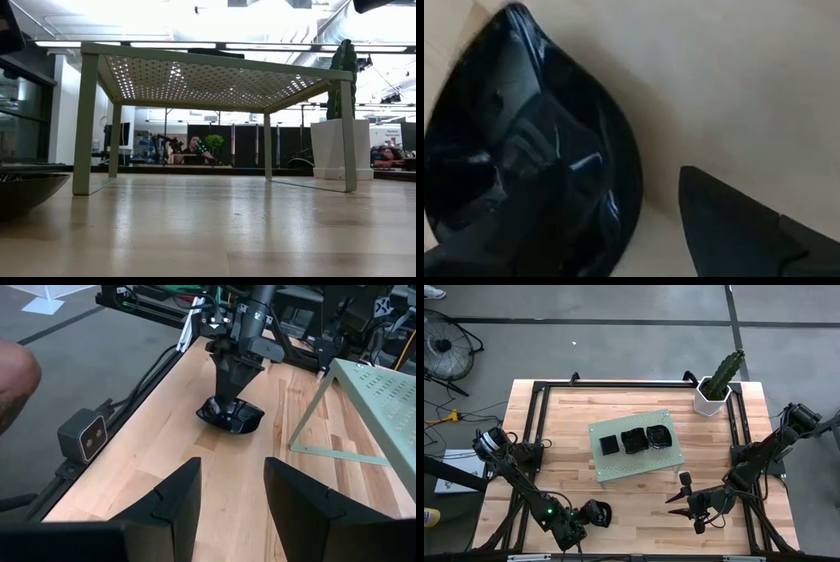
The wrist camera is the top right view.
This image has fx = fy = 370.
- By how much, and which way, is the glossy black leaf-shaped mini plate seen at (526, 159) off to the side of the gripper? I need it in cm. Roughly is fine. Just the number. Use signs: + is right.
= -4
